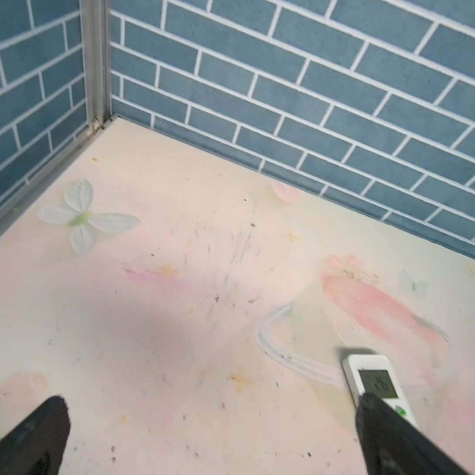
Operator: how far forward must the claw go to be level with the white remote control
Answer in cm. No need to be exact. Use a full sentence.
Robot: The along-axis distance from the fingertips to the white remote control works out to 16 centimeters.
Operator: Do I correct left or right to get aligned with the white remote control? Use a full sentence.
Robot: To line up with the white remote control, the gripper must shift right.
